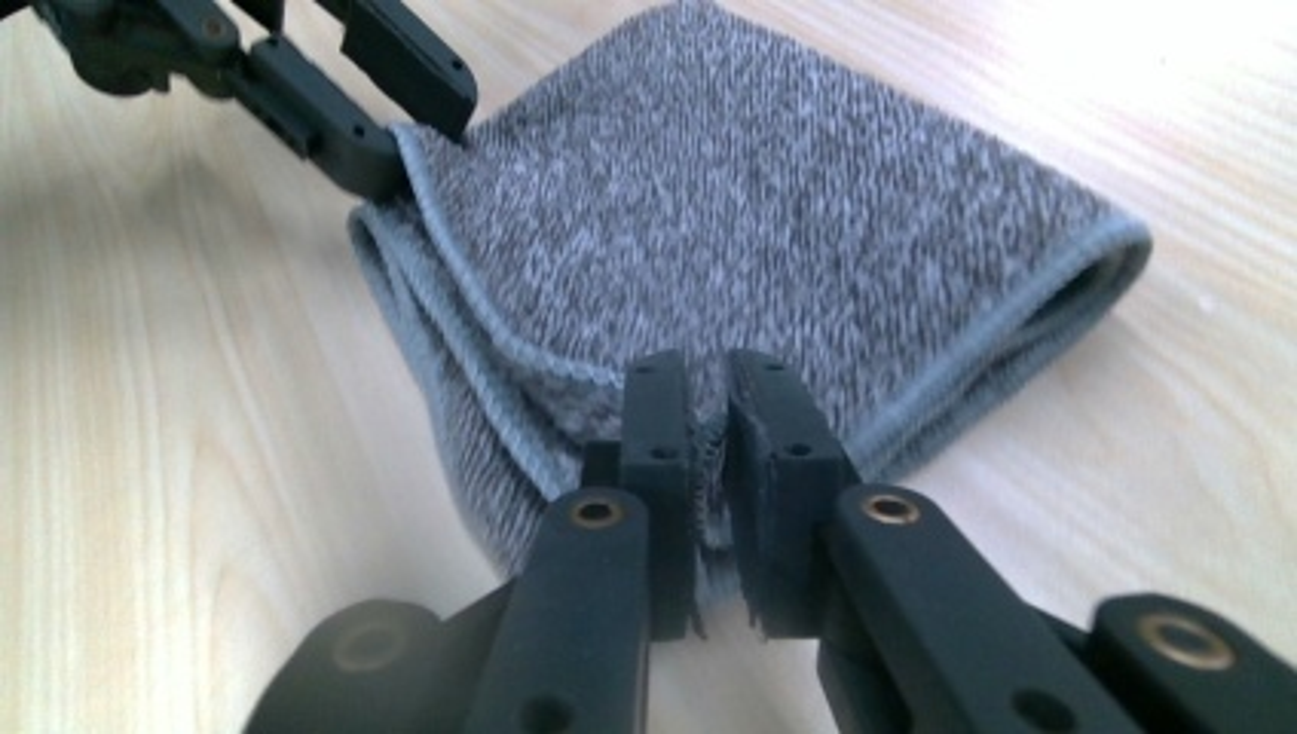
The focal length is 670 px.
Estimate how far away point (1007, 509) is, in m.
0.125
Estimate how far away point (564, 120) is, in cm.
18.9
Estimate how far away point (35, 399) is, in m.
0.194
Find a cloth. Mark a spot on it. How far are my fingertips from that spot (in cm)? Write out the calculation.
Where the fingertips would meet: pixel (699, 417), depth ≈ 11.2 cm
Cloth: pixel (766, 197), depth ≈ 15.5 cm
Forward = object depth - fingertip depth = 15.5 - 11.2 = 4.3 cm
Right of the fingertips ≈ 1.9 cm
Down from the fingertips ≈ -4.8 cm
Total distance = √(forward² + right² + down²) = √(4.3² + 1.9² + (-4.8)²) = 6.7 cm
